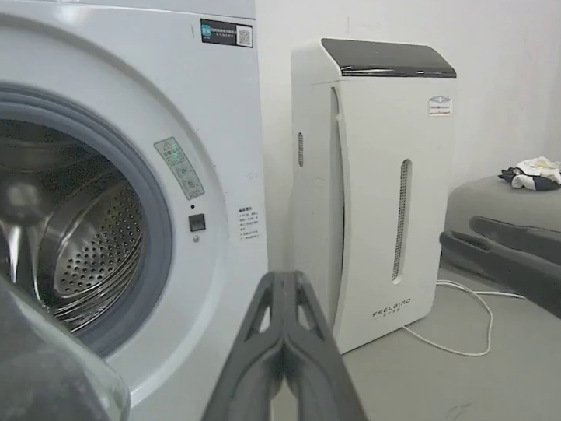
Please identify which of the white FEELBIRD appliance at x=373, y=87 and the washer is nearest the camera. the washer
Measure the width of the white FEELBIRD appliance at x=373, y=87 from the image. 16.0 inches
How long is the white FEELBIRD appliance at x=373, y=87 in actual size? 29.0 inches
